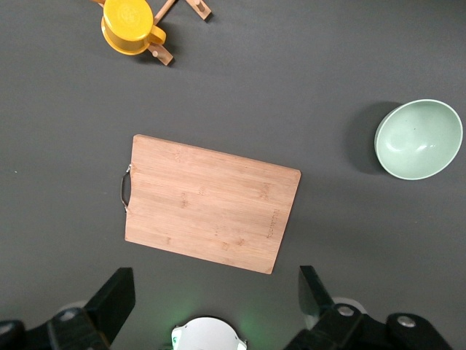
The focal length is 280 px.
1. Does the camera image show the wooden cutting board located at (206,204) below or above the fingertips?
Above.
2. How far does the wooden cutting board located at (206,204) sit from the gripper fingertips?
41.3 cm.
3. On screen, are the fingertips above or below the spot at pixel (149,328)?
Above.
